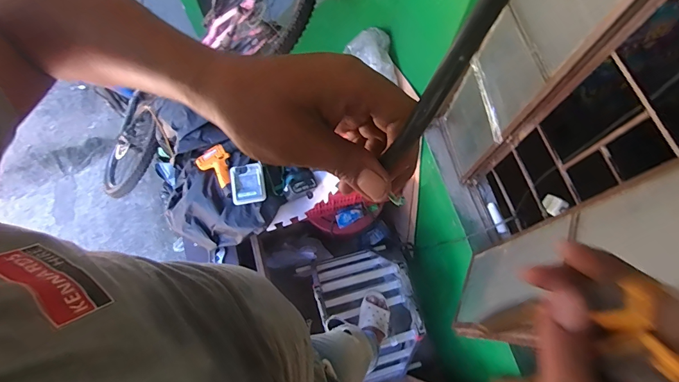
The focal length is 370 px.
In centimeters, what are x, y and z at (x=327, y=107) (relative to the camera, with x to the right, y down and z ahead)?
(-0.7, -4.7, 20.8)

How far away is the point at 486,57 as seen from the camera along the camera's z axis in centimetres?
107.9

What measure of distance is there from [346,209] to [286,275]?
0.575 metres

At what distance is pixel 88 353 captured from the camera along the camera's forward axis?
218mm

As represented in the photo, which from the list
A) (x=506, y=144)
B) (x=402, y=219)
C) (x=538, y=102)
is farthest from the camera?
(x=402, y=219)

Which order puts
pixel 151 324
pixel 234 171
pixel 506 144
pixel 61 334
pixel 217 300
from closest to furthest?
pixel 61 334
pixel 151 324
pixel 217 300
pixel 506 144
pixel 234 171

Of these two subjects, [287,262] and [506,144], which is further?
[287,262]

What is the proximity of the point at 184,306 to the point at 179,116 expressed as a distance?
4.025 feet

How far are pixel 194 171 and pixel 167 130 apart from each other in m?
0.208

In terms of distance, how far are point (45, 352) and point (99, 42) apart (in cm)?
20.5

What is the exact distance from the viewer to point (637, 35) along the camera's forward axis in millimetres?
1757

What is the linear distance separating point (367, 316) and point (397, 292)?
0.505 feet

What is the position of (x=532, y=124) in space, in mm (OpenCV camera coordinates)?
(488, -168, 928)

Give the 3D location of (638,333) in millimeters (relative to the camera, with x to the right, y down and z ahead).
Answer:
(134, 64, 164)

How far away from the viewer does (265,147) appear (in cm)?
20.9

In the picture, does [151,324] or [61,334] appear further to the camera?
[151,324]

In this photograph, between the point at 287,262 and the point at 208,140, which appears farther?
the point at 287,262

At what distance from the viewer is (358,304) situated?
1.444 meters

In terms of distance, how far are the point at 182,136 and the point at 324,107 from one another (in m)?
1.337

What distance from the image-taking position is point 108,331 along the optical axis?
238 millimetres

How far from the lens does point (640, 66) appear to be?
1834 millimetres

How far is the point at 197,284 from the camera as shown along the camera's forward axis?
377mm

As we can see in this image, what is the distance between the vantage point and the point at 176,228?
1.417 m
